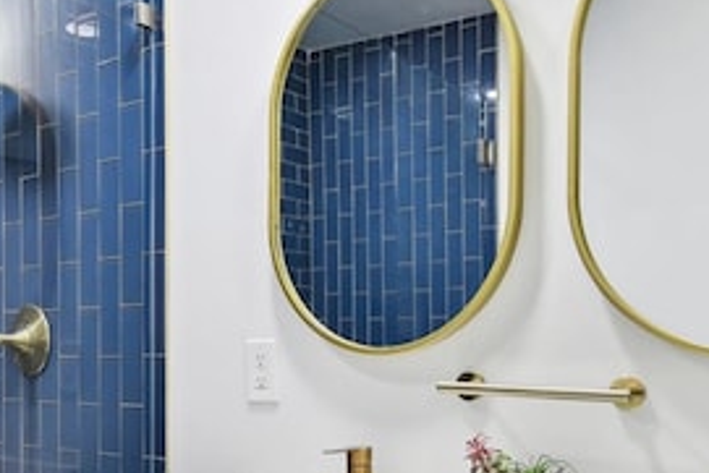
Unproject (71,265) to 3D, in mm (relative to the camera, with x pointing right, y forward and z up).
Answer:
(-653, 1877, -70)

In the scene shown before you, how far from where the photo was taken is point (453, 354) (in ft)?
4.83

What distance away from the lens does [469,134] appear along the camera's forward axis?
4.94 feet

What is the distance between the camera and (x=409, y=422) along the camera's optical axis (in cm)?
151

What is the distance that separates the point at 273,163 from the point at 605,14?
0.70 m

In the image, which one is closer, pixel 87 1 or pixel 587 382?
pixel 587 382

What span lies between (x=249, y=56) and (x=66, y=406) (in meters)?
0.89

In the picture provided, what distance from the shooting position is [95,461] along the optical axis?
1838mm

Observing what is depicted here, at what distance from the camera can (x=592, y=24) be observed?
1.40 metres

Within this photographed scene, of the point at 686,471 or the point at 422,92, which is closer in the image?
the point at 686,471

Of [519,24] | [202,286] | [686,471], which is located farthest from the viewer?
[202,286]

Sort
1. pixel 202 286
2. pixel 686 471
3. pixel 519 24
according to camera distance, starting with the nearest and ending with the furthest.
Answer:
1. pixel 686 471
2. pixel 519 24
3. pixel 202 286

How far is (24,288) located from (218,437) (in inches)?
22.2

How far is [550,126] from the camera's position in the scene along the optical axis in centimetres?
142

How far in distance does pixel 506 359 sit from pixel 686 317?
0.99ft

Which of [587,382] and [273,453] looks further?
[273,453]

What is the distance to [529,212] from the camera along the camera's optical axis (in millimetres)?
1428

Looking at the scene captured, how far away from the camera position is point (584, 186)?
4.51 ft

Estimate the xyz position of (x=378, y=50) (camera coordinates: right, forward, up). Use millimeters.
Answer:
(42, 1655, 351)

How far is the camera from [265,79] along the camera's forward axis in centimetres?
179

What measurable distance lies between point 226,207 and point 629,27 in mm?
881

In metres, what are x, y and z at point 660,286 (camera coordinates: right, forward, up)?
(0.46, 1.28, -0.08)

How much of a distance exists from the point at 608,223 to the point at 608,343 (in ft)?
0.63
